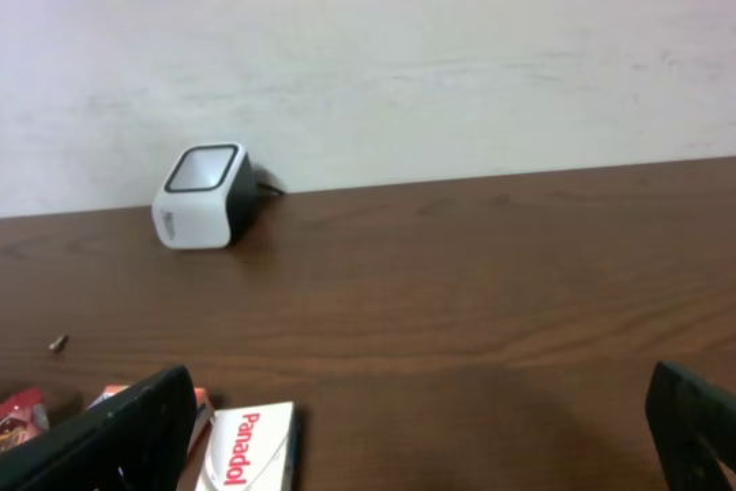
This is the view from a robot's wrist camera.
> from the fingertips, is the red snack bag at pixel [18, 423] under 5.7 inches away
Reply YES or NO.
NO.
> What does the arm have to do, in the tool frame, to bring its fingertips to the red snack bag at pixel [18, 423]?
9.6 inches left, 5.5 inches down and 4.9 inches forward.
